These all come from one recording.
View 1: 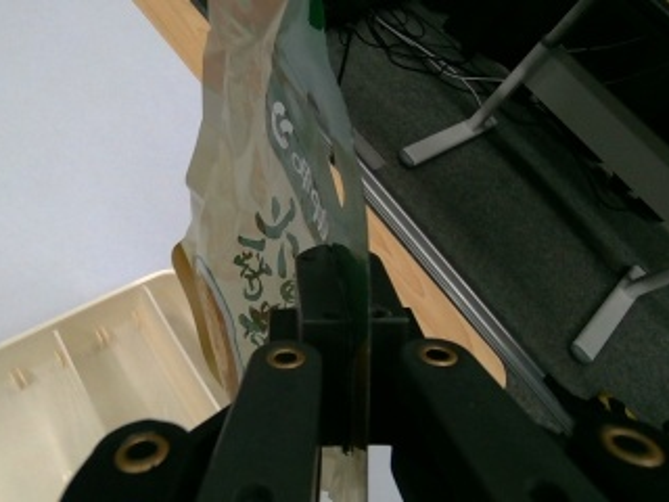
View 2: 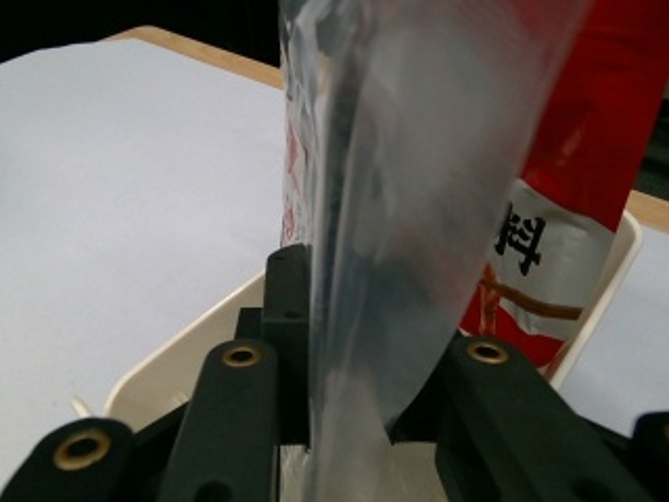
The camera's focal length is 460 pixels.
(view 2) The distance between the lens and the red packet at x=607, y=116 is 13.7 cm.
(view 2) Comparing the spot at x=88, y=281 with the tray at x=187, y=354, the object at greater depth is the spot at x=88, y=281.
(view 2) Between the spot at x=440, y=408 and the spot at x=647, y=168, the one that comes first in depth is the spot at x=440, y=408.
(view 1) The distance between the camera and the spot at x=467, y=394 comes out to 6.3 cm.
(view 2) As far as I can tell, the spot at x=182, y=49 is 62.7 cm from the camera.
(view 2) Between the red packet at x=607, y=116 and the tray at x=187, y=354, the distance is 19.5 cm.
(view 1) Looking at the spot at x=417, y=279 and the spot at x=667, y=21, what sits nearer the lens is the spot at x=417, y=279.
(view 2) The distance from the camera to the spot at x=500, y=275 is 20.2 cm.
